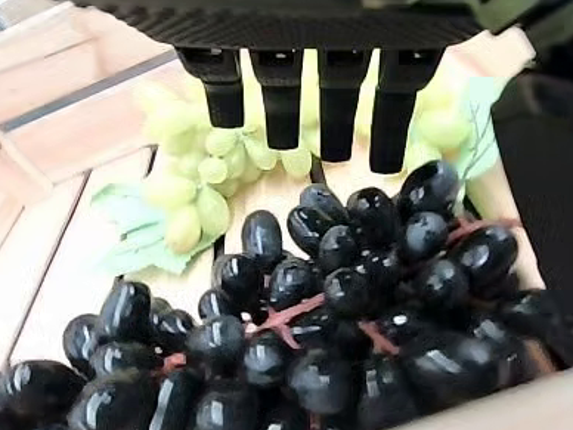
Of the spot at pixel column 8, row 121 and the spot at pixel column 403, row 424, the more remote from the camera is the spot at pixel column 8, row 121.
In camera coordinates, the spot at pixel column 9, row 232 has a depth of 0.345 meters.
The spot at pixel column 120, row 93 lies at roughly 0.364 meters from the camera.
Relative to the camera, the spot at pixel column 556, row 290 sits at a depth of 0.084 meters.
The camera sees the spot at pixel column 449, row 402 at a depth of 0.106 meters.
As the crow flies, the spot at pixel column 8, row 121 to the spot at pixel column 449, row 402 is 0.388 meters.
